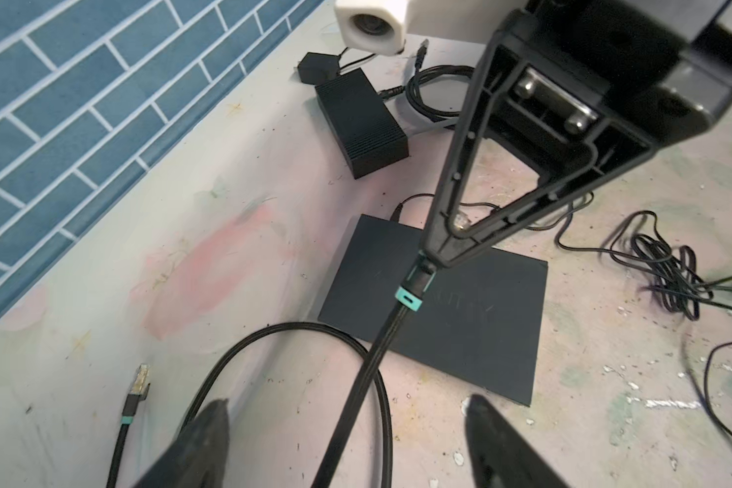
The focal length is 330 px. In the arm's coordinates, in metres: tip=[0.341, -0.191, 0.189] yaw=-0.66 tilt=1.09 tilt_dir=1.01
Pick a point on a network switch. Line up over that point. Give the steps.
Network switch: at (472, 346)
Spot straight below the gripper: (390, 445)
Error right in the image ~ 0.066 m
Error up in the image ~ 0.054 m
Image right, in the arm's axes = (cos(yaw), sin(yaw)) = (cos(-0.66), sin(-0.66)) = (0.790, -0.613)
Image up, in the arm's axes = (-sin(yaw), cos(yaw)) = (0.613, 0.790)
Move = error right * image right + error up * image up = 0.066 * (0.790, -0.613) + 0.054 * (0.613, 0.790) = (0.085, 0.002) m
Goal = tip + move = (0.341, -0.191) + (0.085, 0.002) = (0.426, -0.189) m
Distance to move = sqrt(0.085**2 + 0.002**2) = 0.085 m
Lined up before moving (within 0.02 m)? 0.085 >= 0.02, so no
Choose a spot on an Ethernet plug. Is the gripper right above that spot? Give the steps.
Ethernet plug: at (416, 286)
Spot straight below the gripper: (390, 445)
Error right in the image ~ 0.027 m
Error up in the image ~ 0.041 m
Image right, in the arm's axes = (cos(yaw), sin(yaw)) = (cos(-0.66), sin(-0.66)) = (0.790, -0.613)
Image up, in the arm's axes = (-sin(yaw), cos(yaw)) = (0.613, 0.790)
Move = error right * image right + error up * image up = 0.027 * (0.790, -0.613) + 0.041 * (0.613, 0.790) = (0.046, 0.016) m
Goal = tip + move = (0.341, -0.191) + (0.046, 0.016) = (0.387, -0.175) m
Distance to move = sqrt(0.046**2 + 0.016**2) = 0.049 m
Lined up (within 0.02 m)? 0.049 >= 0.02, so no
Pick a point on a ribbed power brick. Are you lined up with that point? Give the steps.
Ribbed power brick: at (362, 122)
Spot straight below the gripper: (390, 445)
Error right in the image ~ -0.003 m
Error up in the image ~ 0.291 m
Image right, in the arm's axes = (cos(yaw), sin(yaw)) = (cos(-0.66), sin(-0.66)) = (0.790, -0.613)
Image up, in the arm's axes = (-sin(yaw), cos(yaw)) = (0.613, 0.790)
Move = error right * image right + error up * image up = -0.003 * (0.790, -0.613) + 0.291 * (0.613, 0.790) = (0.176, 0.232) m
Goal = tip + move = (0.341, -0.191) + (0.176, 0.232) = (0.517, 0.041) m
Distance to move = sqrt(0.176**2 + 0.232**2) = 0.291 m
Lined up (within 0.02 m)? 0.291 >= 0.02, so no
